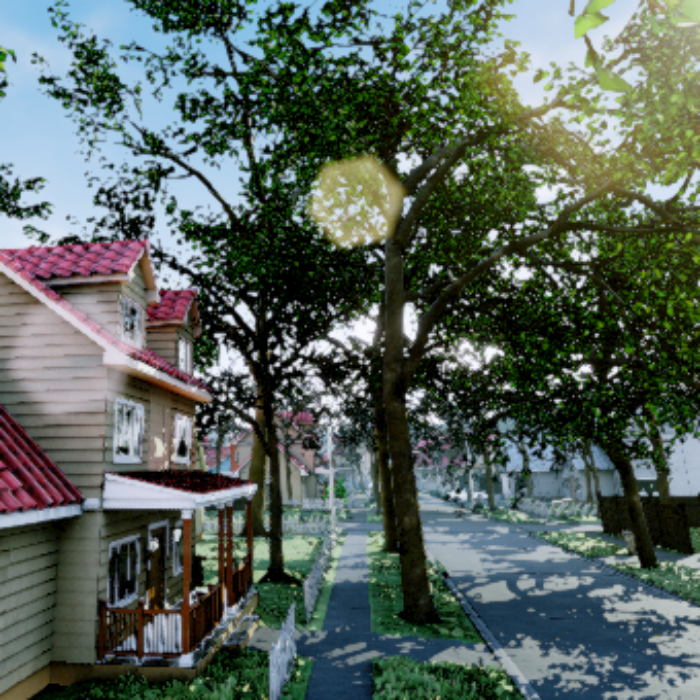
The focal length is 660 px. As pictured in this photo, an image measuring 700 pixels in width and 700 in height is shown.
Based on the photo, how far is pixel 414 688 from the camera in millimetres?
13934

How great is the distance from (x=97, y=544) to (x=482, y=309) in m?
12.7

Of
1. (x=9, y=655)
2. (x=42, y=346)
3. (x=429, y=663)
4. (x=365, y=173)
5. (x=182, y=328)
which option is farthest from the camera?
(x=182, y=328)

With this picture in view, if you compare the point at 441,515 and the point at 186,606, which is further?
the point at 441,515

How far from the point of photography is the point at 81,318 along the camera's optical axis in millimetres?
13745

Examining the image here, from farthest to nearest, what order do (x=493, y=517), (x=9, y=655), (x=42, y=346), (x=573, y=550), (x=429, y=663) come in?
(x=493, y=517) → (x=573, y=550) → (x=429, y=663) → (x=42, y=346) → (x=9, y=655)

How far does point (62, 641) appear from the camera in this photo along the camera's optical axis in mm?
12961

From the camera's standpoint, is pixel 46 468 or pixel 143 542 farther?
pixel 143 542

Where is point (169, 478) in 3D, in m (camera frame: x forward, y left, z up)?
(15.47, 4.32, -2.97)

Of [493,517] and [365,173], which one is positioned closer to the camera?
[365,173]

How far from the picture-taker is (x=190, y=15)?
21317 mm

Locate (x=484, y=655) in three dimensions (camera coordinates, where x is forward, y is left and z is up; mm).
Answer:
(16907, -2845, -6844)

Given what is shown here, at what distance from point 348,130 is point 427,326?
20.0ft

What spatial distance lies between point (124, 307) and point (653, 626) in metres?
16.4

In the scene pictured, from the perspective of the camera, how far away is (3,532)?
11.0m

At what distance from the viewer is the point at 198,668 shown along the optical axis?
13.2 metres

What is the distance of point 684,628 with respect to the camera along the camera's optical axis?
2026cm

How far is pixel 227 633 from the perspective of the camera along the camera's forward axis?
16039mm

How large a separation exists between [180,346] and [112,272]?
5.83 metres

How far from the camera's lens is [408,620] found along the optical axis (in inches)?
778

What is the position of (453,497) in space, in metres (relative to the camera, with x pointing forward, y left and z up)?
(82.10, -11.02, -16.32)

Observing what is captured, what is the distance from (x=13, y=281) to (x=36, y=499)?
5.39m

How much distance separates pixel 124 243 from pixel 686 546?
30315 millimetres
